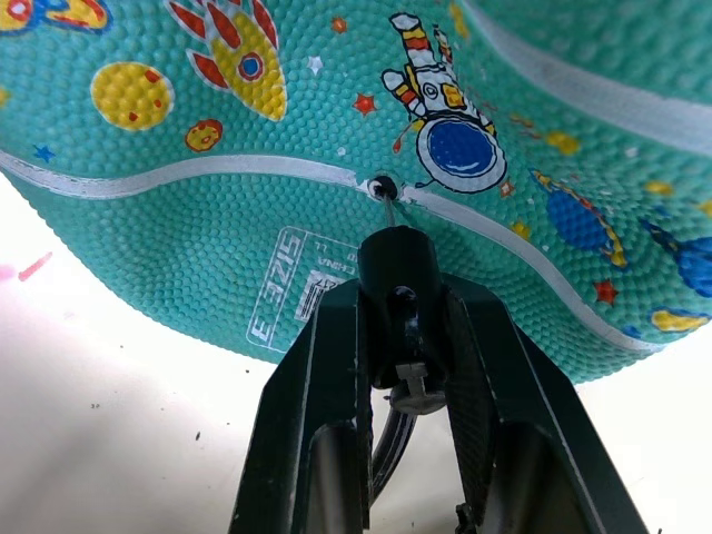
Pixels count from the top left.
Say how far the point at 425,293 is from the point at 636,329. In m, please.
about 0.040 m
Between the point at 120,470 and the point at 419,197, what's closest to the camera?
the point at 419,197
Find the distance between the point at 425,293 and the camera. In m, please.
about 0.086 m
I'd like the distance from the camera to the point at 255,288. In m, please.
about 0.113 m
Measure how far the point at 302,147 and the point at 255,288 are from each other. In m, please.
about 0.038 m
